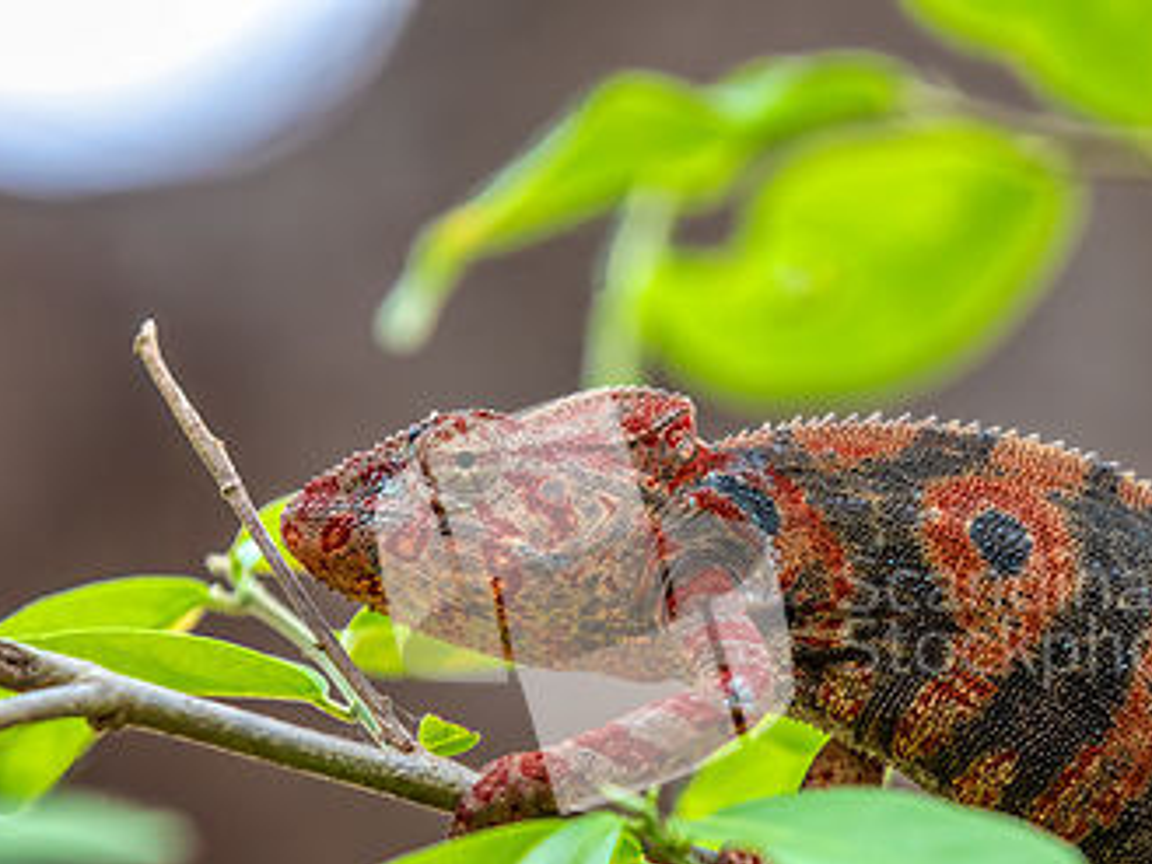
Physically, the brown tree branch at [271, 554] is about 6.0 centimetres in length.
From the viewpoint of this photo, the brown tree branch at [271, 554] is 33.6 centimetres away.
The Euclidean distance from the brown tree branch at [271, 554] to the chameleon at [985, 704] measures 11.2 centimetres.
